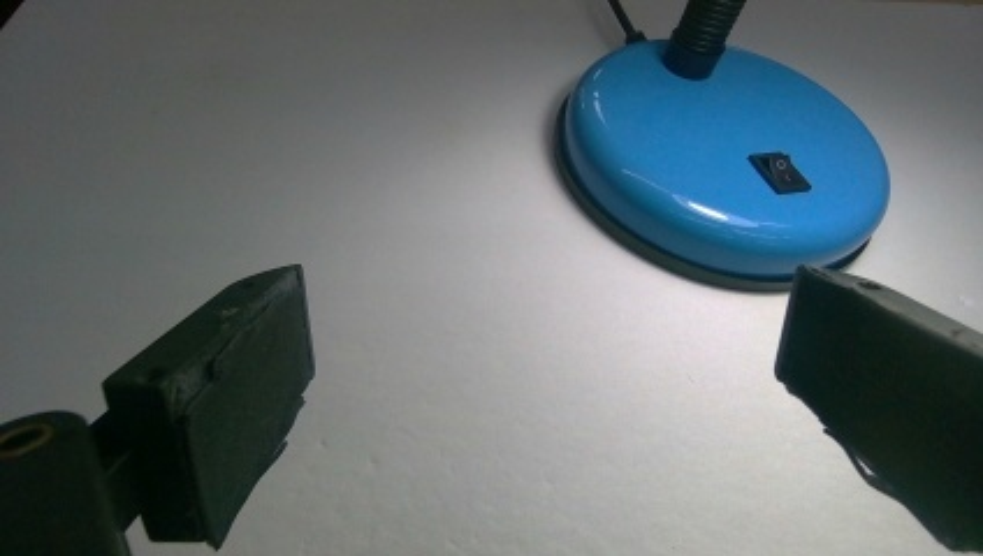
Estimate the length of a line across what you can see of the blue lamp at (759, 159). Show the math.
Physical span ~ 12.8 cm
Opposite edges: (584, 76), (879, 217)
Apparent span = sqrt((879 - 584)**2 + (217 - 76)**2) = 327 px
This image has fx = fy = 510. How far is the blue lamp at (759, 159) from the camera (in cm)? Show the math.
Distance from the camera = focal length * physical span / apparent span = 510 * 12.8 / 327 = 20.0 cm
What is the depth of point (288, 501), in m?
0.130
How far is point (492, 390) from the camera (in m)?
0.154
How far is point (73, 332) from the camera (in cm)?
15.1
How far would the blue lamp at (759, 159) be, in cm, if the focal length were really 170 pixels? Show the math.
Distance from the camera = focal length * physical span / apparent span = 170 * 12.8 / 327 = 6.7 cm
